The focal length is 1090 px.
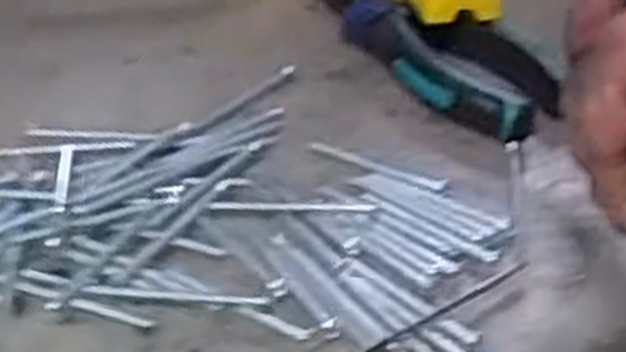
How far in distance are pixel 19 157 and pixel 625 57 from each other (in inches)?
8.94

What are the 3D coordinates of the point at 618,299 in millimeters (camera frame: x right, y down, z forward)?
(99, 40, 347)

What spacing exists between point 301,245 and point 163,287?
0.155 ft

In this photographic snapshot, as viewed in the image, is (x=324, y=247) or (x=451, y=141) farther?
(x=451, y=141)

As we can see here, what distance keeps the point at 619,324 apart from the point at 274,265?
0.366 ft

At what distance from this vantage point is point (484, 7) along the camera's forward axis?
17.62 inches

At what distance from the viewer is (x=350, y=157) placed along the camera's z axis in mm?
405

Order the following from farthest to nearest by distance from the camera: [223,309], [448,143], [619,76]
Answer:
[448,143]
[223,309]
[619,76]

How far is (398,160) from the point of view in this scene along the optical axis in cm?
40.3

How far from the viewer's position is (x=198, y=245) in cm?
36.7

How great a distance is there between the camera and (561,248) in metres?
0.37

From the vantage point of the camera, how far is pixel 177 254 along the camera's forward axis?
0.36 metres

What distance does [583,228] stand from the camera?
1.225 ft

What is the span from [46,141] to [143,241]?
0.236 ft

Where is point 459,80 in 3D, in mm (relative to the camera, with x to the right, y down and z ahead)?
(57, -37, 422)

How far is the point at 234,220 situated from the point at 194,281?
0.109ft

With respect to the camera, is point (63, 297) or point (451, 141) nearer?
point (63, 297)

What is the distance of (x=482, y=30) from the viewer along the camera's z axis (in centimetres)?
44.3

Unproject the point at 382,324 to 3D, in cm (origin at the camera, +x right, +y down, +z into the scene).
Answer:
(2.2, 4.6, 33.5)

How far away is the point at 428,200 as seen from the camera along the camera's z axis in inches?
14.99

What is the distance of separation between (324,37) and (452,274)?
0.518 ft

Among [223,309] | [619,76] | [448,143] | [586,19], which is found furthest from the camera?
[448,143]
